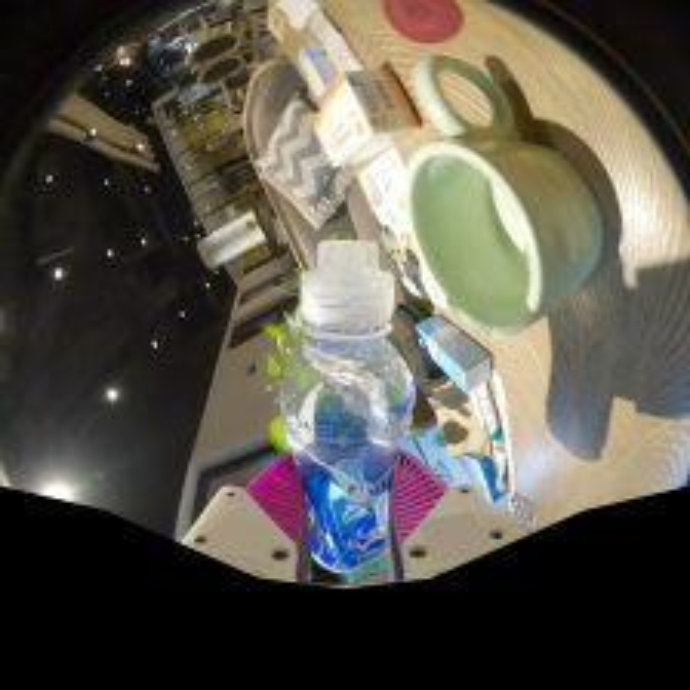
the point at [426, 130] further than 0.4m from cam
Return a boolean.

false

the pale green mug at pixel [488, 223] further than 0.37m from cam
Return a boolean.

false

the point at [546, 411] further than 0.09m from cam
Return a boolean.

true

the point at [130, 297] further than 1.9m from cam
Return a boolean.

true

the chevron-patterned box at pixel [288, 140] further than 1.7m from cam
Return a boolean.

false

